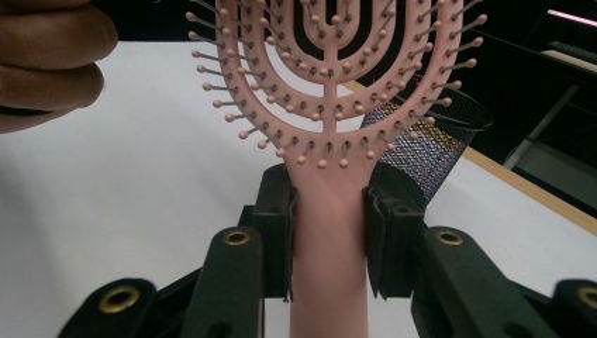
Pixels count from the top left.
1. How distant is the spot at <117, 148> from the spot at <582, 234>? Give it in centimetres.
About 45.1cm
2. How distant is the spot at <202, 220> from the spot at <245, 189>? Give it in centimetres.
About 4.6cm
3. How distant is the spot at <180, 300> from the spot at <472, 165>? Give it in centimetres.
About 40.4cm
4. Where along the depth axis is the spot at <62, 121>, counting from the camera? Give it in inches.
About 9.8in
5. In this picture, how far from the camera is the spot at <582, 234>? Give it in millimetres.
About 315mm
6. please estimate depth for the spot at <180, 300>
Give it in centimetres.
About 6.1cm
